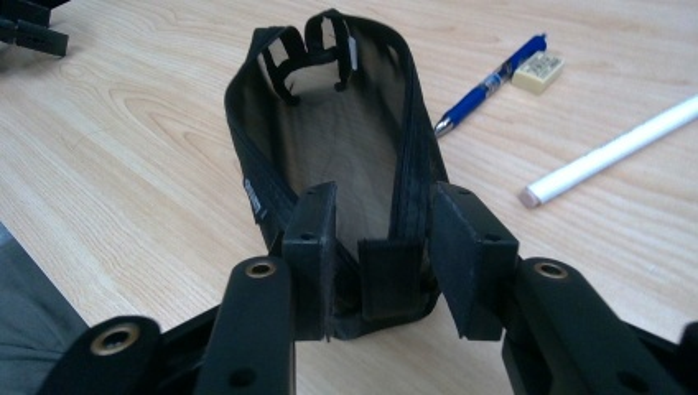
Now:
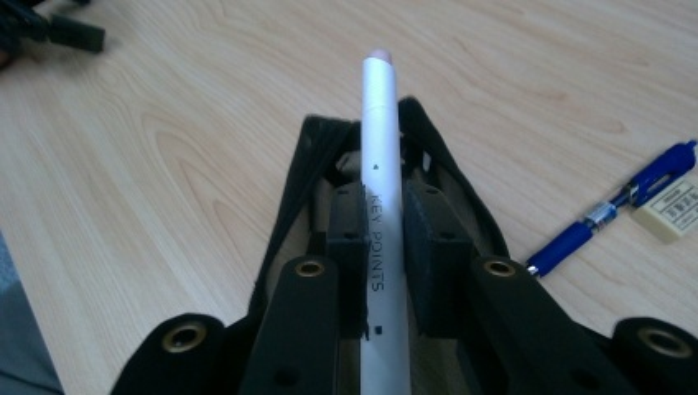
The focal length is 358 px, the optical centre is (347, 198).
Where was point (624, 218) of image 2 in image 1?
[507, 86]
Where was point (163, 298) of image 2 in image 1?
[145, 203]
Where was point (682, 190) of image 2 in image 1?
[539, 57]
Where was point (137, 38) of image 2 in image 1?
[98, 43]
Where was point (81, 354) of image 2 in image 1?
[69, 257]
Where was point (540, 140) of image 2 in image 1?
[441, 54]
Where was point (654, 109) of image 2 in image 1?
[516, 26]
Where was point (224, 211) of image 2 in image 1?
[193, 137]
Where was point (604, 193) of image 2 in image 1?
[492, 75]
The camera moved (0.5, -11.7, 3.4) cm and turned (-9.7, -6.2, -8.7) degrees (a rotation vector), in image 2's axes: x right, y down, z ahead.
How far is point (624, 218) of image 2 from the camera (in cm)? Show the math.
Match in image 1: (507, 86)
Lens distortion: small
With the camera's turn undone = (507, 86) rotated by (9.7, 6.2, 8.7) degrees = (592, 39)
Shift in y = 39 - 218 = -179 px
Pixels from centre = 39 - 198 = -159 px
Depth = (focal length * move down - pixels from centre * move ahead) / shift = (358 * (-11.7) - (-159) * 3.4) / (-179) = (-4188.6 - (-540.6)) / (-179) = -3648 / (-179) = 20.4 cm
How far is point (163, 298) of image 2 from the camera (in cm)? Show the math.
Match in image 1: (145, 203)
Lens distortion: small
With the camera's turn undone = (145, 203) rotated by (9.7, 6.2, 8.7) degrees = (196, 117)
Shift in y = 117 - 298 = -181 px
Pixels from centre = 117 - 198 = -81 px
Depth = (focal length * move down - pixels from centre * move ahead) / shift = (358 * (-11.7) - (-81) * 3.4) / (-181) = (-4188.6 - (-275.4)) / (-181) = -3913.2 / (-181) = 21.6 cm
